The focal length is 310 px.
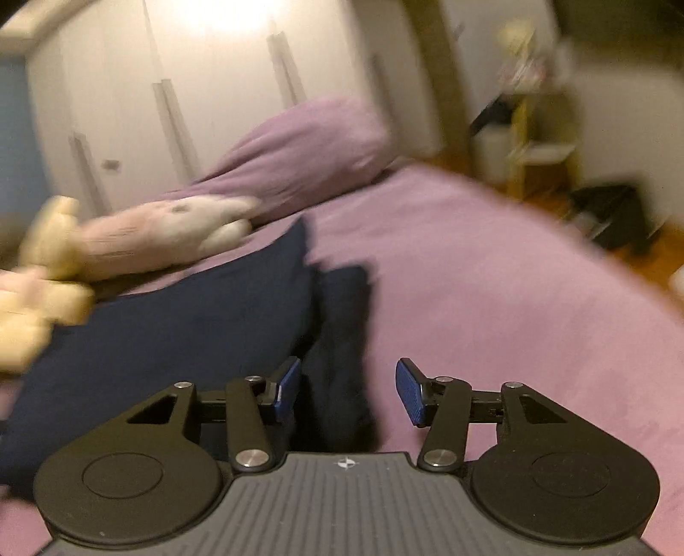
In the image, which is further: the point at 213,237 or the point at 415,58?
the point at 415,58

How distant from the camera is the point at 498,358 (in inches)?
7.77

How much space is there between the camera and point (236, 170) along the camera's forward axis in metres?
0.674

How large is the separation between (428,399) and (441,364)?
4.99 inches

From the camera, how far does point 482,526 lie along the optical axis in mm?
37

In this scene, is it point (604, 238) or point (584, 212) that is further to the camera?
point (584, 212)

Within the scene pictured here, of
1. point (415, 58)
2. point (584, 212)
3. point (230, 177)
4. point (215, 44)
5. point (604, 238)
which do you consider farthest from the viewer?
point (415, 58)

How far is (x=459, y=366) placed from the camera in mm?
204

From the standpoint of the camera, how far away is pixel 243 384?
0.301ft

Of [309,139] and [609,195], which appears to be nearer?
[309,139]

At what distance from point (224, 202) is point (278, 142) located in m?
0.183

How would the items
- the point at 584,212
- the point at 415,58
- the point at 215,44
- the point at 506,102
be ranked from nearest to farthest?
the point at 584,212 → the point at 215,44 → the point at 506,102 → the point at 415,58

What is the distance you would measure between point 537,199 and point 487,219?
1.553 meters

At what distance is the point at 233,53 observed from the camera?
147.7cm

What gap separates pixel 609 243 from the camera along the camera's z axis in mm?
1006

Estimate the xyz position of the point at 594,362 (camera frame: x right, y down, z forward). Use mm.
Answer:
(166, 48, 162)

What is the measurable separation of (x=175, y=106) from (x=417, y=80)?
8.363ft

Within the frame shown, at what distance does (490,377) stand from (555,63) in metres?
1.955

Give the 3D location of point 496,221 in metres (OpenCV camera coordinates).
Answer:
(0.194, -0.089, 0.375)

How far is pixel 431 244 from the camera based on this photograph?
0.365 m

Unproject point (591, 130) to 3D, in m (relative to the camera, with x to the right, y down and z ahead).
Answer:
(1.295, -0.842, 1.145)

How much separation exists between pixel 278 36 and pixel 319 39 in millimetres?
258

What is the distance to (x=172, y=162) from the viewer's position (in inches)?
69.40
